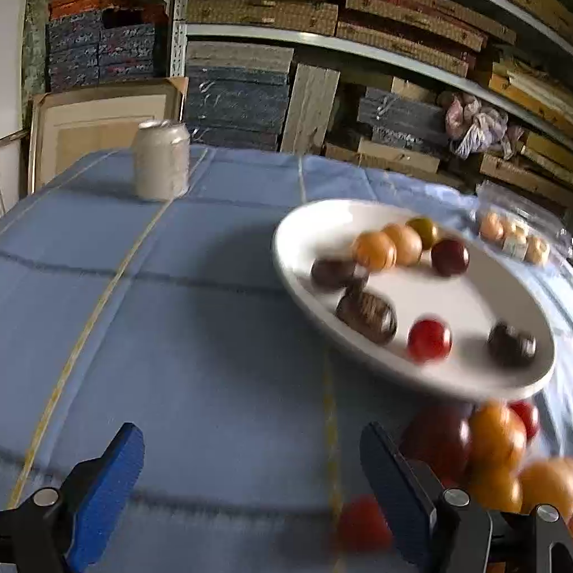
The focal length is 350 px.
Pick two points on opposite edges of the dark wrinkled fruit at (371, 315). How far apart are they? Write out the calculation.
Actual size ≈ 4.1 cm
Endpoints: (342, 297), (395, 331)
Size in pixels = sqrt((395 - 342)^2 + (331 - 297)^2) = 63 px
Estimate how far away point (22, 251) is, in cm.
26.4
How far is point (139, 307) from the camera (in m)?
0.235
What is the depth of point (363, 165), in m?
1.181
